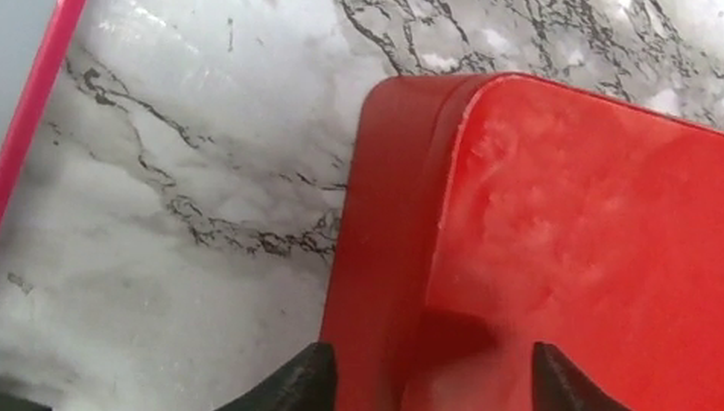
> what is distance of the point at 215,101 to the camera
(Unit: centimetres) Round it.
From the lens, the point at 215,101 is about 19 centimetres away.
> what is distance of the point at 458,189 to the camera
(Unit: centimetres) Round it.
From the lens, the point at 458,189 is about 14 centimetres away.
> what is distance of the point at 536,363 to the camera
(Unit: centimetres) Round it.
From the lens, the point at 536,363 is about 13 centimetres away.
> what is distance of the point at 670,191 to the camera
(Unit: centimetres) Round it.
From the lens, the point at 670,191 is about 16 centimetres away.
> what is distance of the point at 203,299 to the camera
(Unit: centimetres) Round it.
From the lens, the point at 203,299 is about 19 centimetres away.
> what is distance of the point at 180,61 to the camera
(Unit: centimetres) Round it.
From the lens, the point at 180,61 is about 18 centimetres away.
